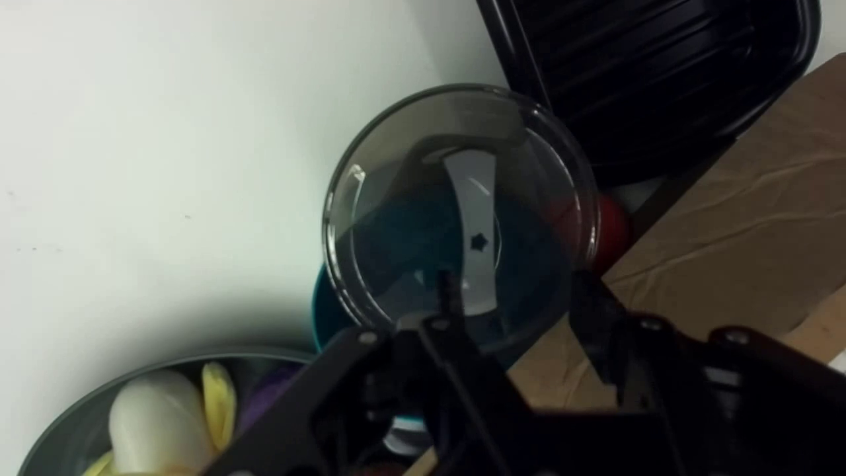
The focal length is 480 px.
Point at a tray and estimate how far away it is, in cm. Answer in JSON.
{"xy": [651, 79], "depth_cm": 26.3}
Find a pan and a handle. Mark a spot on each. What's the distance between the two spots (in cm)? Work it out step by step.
Pan: pixel (79, 423), depth: about 25.7 cm
Handle: pixel (476, 231), depth: about 17.9 cm
Difference across the image: about 22.6 cm
Depth difference = 25.7 - 17.9 = 7.8 cm
Total distance = sqrt(difference across the image^2 + depth difference^2) = sqrt(22.6^2 + 7.8^2) = 23.9 cm
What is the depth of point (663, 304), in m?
0.199
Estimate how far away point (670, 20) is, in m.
0.254
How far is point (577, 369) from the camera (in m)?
0.208
